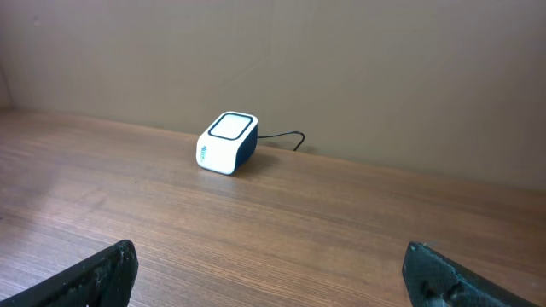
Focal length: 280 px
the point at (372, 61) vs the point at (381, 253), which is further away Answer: the point at (372, 61)
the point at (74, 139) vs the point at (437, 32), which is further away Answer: the point at (74, 139)
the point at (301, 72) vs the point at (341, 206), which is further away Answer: the point at (301, 72)
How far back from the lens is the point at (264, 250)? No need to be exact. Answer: 0.36 meters
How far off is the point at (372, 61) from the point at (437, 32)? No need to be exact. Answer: 0.12 meters
